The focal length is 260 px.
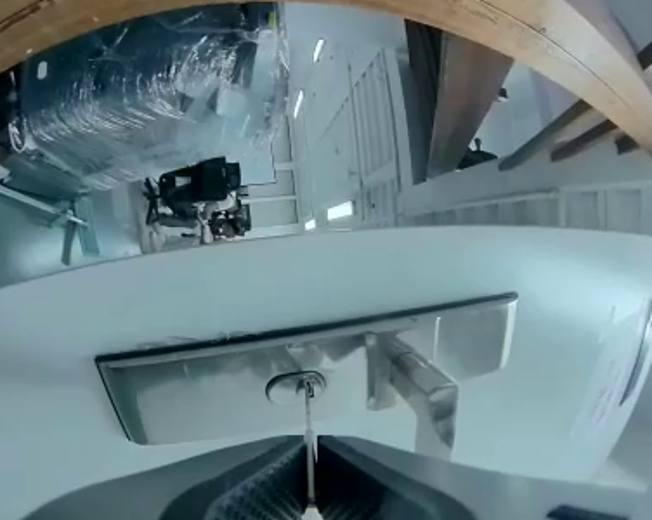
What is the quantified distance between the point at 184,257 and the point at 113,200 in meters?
2.075

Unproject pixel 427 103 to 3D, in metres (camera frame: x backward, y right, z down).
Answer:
(-2.090, 0.870, -1.366)

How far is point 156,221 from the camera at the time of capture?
2.664m

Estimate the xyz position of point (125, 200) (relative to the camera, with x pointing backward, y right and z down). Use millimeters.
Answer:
(-1844, -1640, -556)

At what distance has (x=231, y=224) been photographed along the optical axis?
3.595 m

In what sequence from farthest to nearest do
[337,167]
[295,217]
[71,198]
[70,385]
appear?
1. [295,217]
2. [337,167]
3. [71,198]
4. [70,385]

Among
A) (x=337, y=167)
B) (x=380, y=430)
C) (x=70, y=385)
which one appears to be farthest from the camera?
(x=337, y=167)

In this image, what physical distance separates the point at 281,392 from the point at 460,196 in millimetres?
2027

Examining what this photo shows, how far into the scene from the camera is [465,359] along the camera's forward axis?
0.207 metres

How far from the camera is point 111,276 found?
137mm

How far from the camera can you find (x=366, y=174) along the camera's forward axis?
3.323 m

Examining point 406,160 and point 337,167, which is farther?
point 337,167

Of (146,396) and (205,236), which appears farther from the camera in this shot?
(205,236)

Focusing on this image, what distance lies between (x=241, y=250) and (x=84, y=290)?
0.366 feet

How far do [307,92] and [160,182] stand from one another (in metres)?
3.135

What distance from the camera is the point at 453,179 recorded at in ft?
6.165

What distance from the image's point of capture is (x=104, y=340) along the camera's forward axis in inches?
5.38

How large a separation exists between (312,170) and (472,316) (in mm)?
4816

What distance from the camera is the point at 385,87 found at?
2.609 metres

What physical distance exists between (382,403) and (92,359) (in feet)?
0.724

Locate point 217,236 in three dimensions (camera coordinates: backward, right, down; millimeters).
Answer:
(-3475, -1493, -354)

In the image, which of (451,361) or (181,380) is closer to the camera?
(181,380)

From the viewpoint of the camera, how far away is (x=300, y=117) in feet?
15.438
